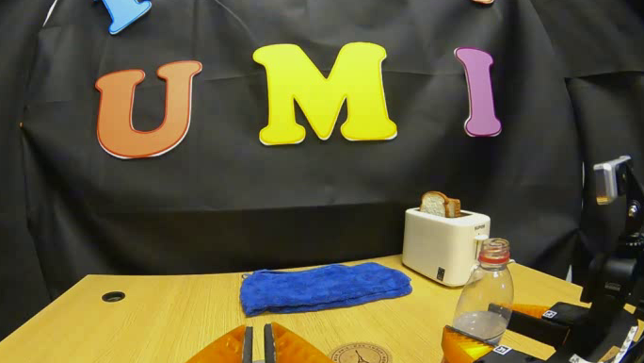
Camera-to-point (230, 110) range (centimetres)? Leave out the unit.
68.3

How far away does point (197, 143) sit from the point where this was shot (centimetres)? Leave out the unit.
66.0

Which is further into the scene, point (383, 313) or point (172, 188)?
point (172, 188)

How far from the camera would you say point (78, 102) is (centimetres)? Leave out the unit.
60.2

